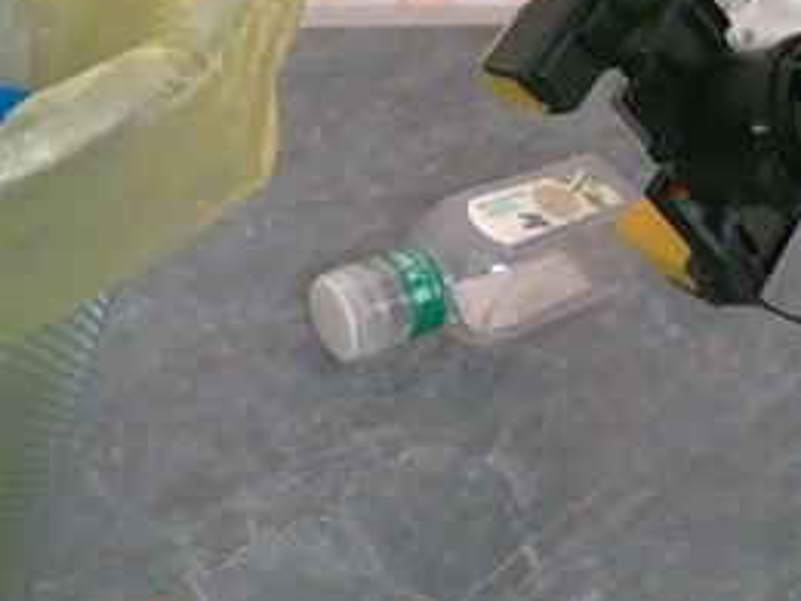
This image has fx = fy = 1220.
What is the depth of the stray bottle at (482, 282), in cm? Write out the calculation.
True span: about 6.9 cm
Opposite edges: (455, 199), (501, 340)
Span in pixels = sqrt((501 - 455)^2 + (340 - 199)^2) = 148 px
Distance = focal length * true span / span in pixels = 1220 * 6.9 / 148 = 56.9 cm
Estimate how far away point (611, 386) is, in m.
0.58
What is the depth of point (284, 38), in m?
0.24
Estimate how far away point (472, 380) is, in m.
0.55
